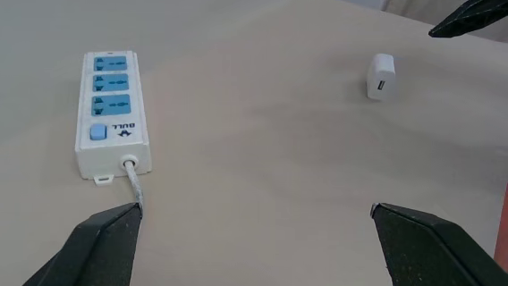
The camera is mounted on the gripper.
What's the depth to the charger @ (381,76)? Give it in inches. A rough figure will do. 16 inches.
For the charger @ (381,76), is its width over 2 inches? No.
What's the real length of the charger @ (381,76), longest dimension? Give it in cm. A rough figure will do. 5 centimetres.
